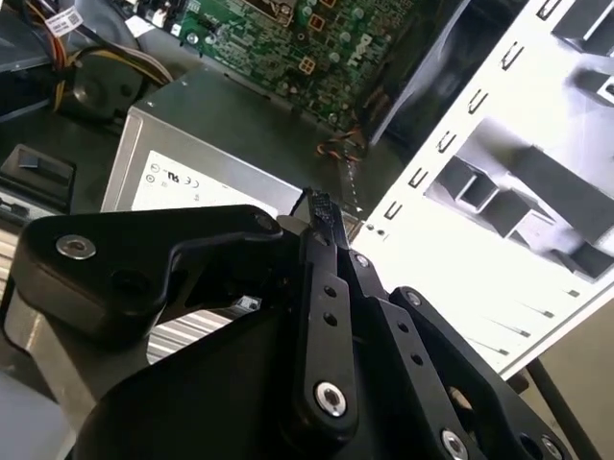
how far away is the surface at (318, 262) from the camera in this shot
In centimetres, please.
10.7 cm
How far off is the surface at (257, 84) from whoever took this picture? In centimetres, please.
32.6 cm
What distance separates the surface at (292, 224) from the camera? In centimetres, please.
13.1 cm
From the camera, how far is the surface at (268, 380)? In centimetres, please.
6.9 cm
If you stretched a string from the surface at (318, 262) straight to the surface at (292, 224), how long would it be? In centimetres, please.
2.8 cm
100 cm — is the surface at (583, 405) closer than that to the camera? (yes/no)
no
